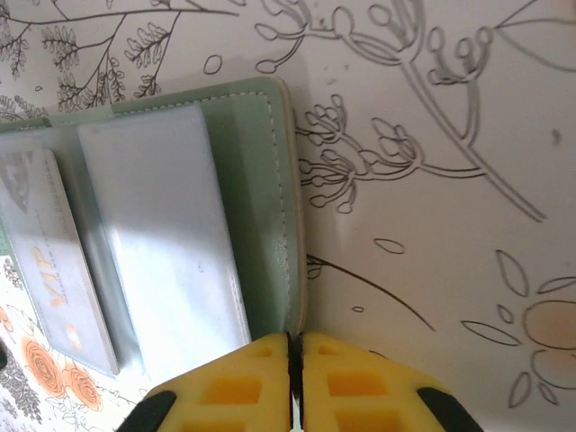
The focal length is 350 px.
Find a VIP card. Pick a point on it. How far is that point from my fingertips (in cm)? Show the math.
Where the fingertips would meet: pixel (295, 349), depth ≈ 9.3 cm
VIP card: pixel (54, 270), depth ≈ 12.7 cm
Forward = object depth − fingertip depth = 12.7 − 9.3 = 3.4 cm
Right of the fingertips ≈ -8.8 cm
Down from the fingertips ≈ -1.6 cm
Total distance = √(forward² + right² + down²) = √(3.4² + (-8.8)² + (-1.6)²) = 9.6 cm
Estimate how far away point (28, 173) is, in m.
0.116
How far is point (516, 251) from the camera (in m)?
0.067
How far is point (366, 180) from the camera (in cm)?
7.7
